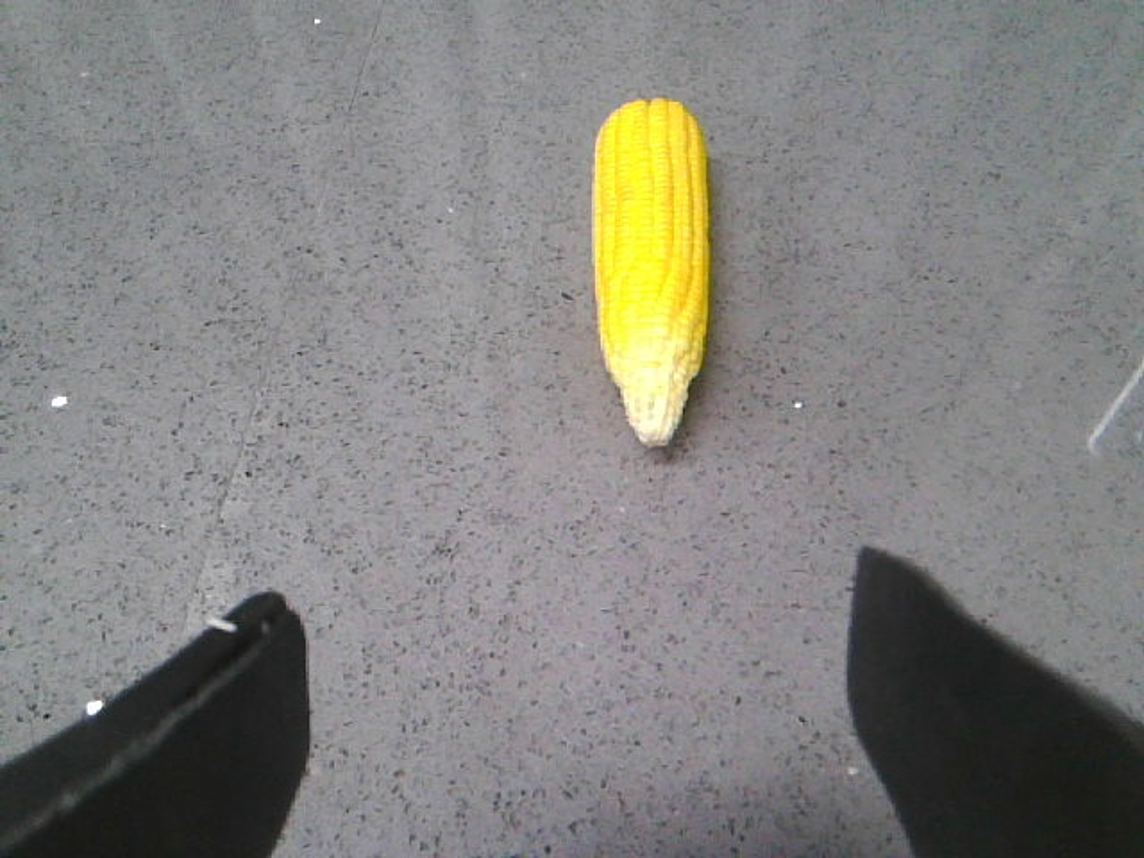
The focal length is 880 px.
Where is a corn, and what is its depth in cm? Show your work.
Position in the image: (655, 249)
Opposite edges: (594, 273), (710, 273)
Size in pixels = 710 - 594 = 116 px
True size ~ 4.6 cm
Distance from the camera = focal length * true size / size in pixels = 880 * 4.6 / 116 = 34.9 cm
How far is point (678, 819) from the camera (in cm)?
26.2
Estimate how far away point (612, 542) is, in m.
0.317
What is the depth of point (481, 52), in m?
0.511
